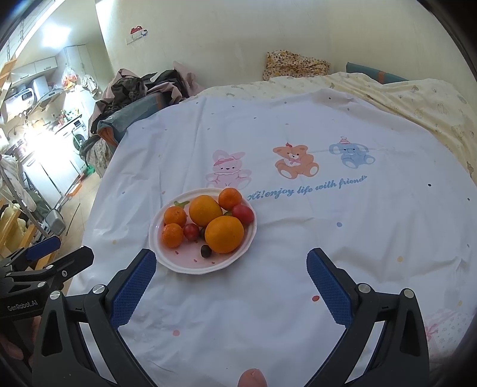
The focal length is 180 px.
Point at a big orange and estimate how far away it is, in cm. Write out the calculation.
Pixel: (224, 233)
Edge pixels: (208, 245), (240, 222)
Size in pixels = √((240 - 208)² + (245 - 222)²) = 39 px
Physical size ≈ 6.1 cm
Distance from the camera = focal length · physical size / size in pixels = 180 · 6.1 / 39 = 28.2 cm
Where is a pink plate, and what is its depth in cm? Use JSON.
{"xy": [186, 260], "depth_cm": 29.3}
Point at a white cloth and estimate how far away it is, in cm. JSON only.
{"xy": [385, 206], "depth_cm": 25.8}
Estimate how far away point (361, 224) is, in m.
0.256
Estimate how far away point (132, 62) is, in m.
1.125
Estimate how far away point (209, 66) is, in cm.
125.9
